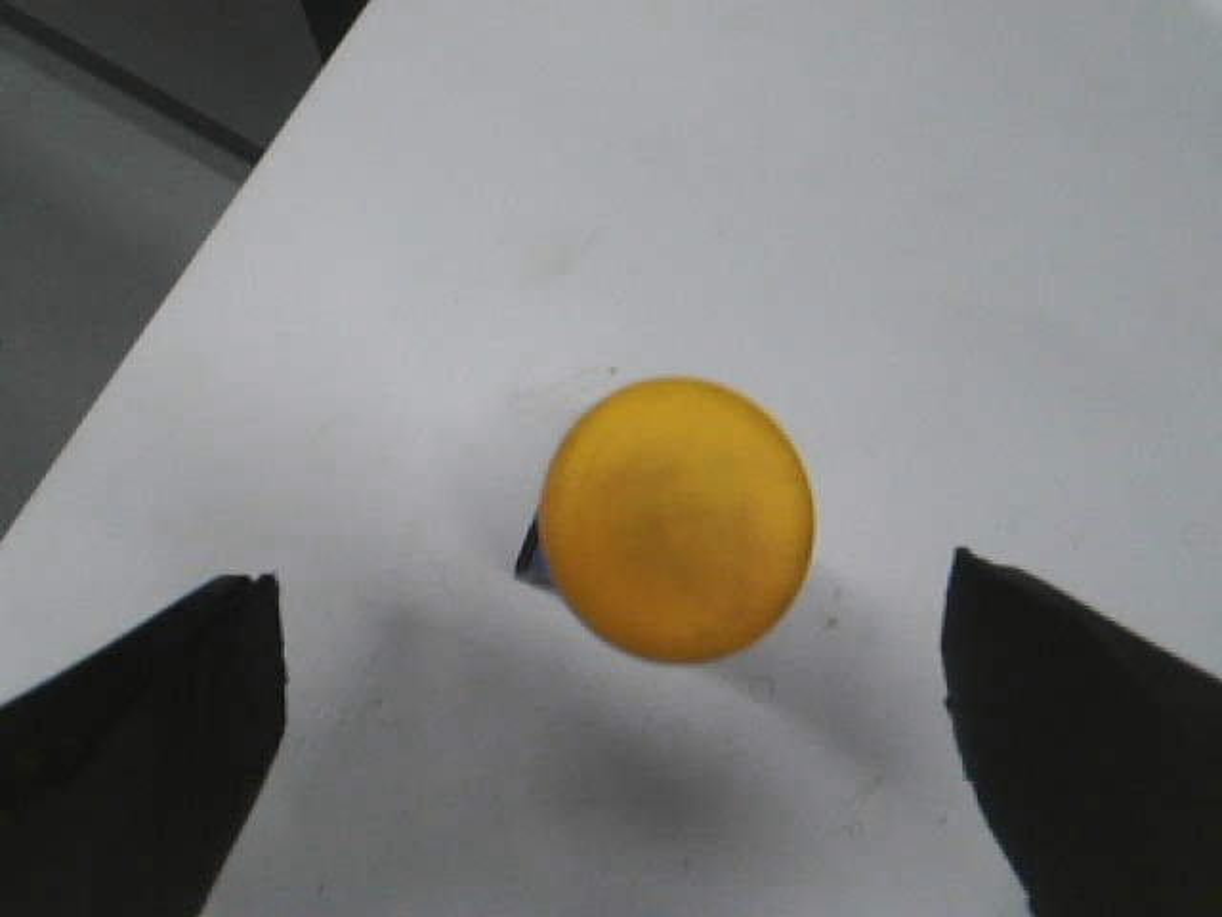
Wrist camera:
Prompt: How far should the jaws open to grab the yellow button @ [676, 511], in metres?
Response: Approx. 0.039 m.

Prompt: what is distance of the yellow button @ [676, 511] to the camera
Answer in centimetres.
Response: Approx. 12.8 cm.

